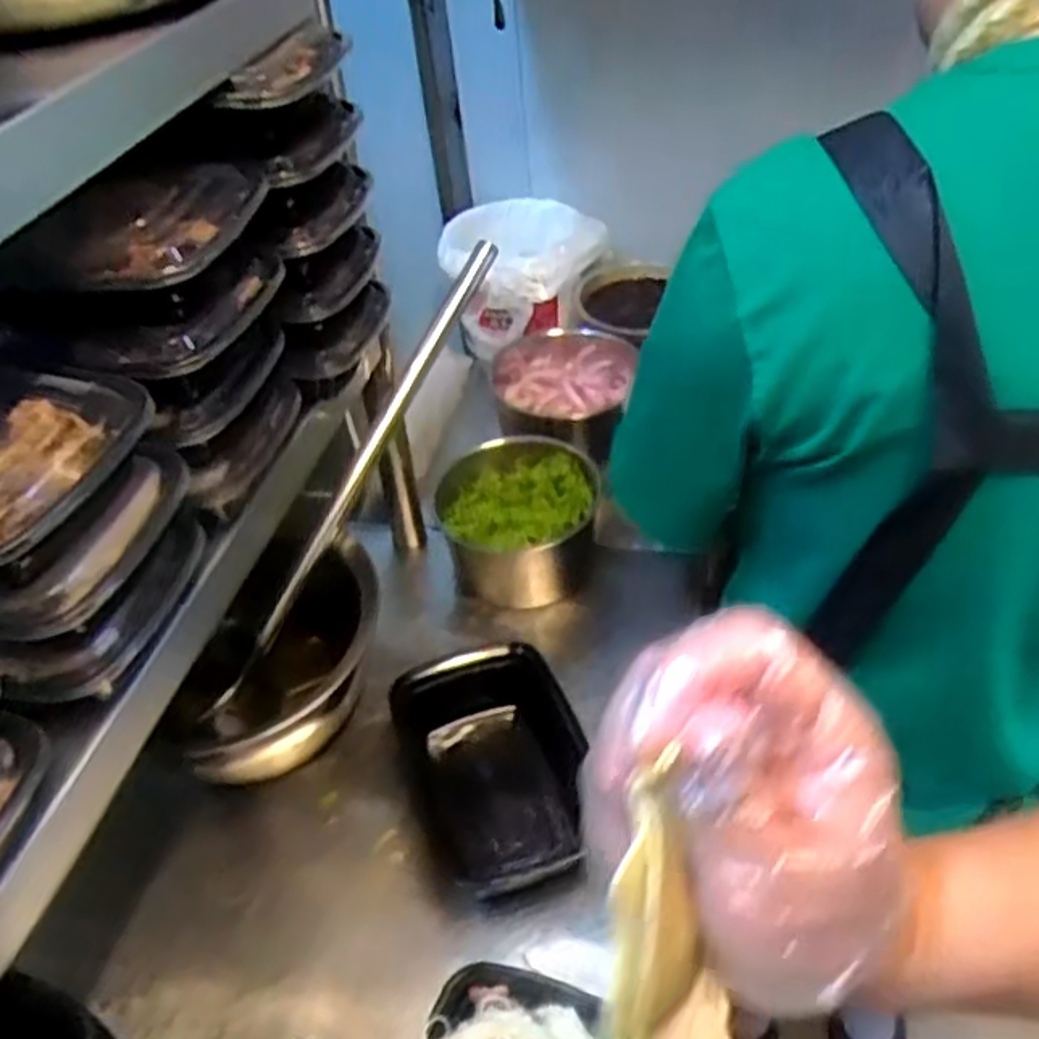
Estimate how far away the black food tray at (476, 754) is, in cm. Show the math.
Endpoints: (455, 653), (540, 884)
Actual span ≈ 20.6 cm
Span in the image = sqrt((540 - 455)^2 + (884 - 653)^2) = 246 px
Focal length ≈ 910 px
Distance = focal length * actual span / span in the image = 910 * 20.6 / 246 = 76.2 cm
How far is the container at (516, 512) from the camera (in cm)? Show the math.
Endpoints: (519, 435), (519, 610)
Actual span ≈ 18.7 cm
Span in the image = 610 - 435 = 175 px
Distance = focal length * actual span / span in the image = 910 * 18.7 / 175 = 97.2 cm
